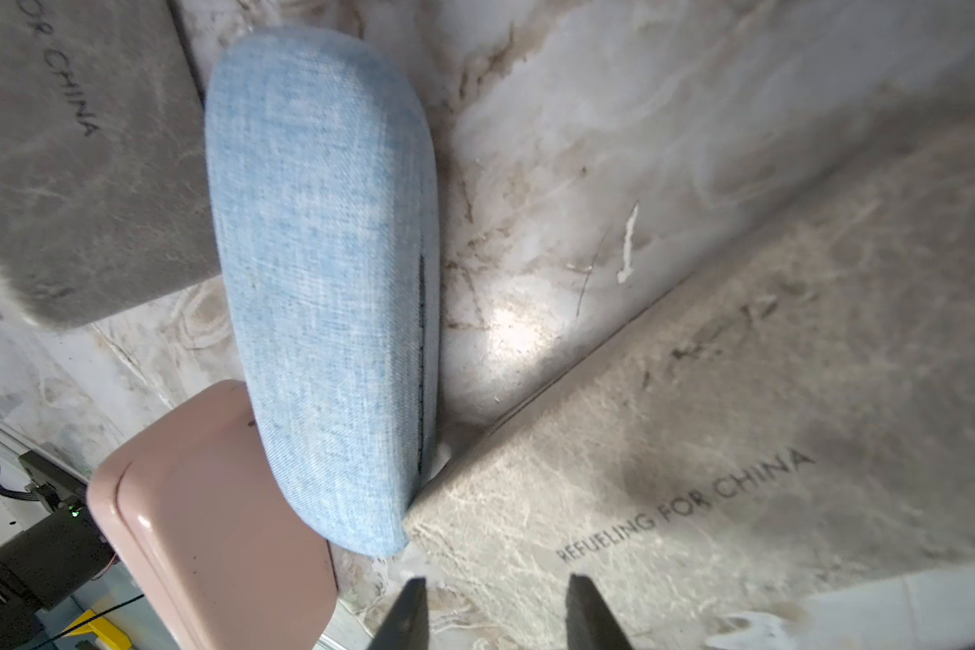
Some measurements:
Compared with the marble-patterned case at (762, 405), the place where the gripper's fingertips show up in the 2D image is lower.
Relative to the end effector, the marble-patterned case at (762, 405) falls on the right.
